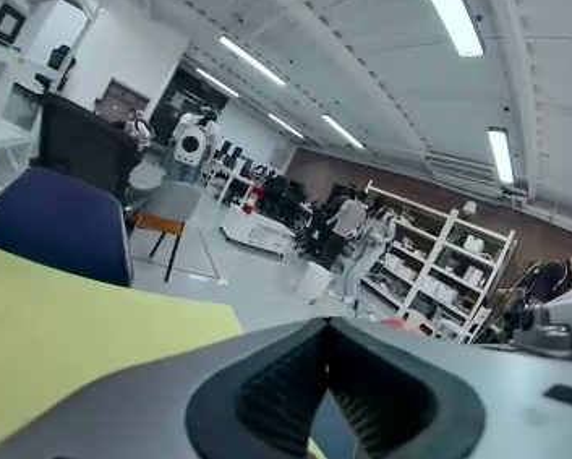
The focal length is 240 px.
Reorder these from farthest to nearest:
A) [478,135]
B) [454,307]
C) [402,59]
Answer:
[454,307]
[478,135]
[402,59]

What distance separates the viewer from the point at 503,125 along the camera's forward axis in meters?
2.061

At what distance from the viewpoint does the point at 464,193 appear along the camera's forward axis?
3.741m

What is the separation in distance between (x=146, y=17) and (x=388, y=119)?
15.811 feet

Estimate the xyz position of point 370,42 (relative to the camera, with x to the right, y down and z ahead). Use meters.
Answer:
(0.894, -2.076, 2.154)

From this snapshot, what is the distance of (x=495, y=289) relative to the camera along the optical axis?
2.930 meters

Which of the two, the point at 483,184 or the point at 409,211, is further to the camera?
the point at 409,211

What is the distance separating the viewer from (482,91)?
5.992 feet

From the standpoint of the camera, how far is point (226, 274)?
98.17 inches

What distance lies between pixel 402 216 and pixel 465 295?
6.152ft

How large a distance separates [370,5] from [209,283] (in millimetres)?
2973

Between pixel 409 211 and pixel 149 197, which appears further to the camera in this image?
pixel 409 211

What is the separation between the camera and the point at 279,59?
11.687 ft

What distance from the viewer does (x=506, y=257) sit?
9.708 ft

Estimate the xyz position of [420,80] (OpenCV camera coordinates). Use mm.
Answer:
(1554, -1746, 2281)

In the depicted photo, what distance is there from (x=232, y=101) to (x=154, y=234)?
3553 millimetres

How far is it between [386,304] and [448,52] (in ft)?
12.588

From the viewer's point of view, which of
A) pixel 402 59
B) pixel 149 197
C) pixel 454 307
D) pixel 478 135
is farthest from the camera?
pixel 454 307

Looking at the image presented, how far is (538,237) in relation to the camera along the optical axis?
8.785ft

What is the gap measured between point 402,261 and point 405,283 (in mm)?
384

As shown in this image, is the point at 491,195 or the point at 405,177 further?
the point at 405,177

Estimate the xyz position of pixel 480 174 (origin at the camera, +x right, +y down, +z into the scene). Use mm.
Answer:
(3183, -850, 3208)

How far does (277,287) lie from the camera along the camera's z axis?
2833mm
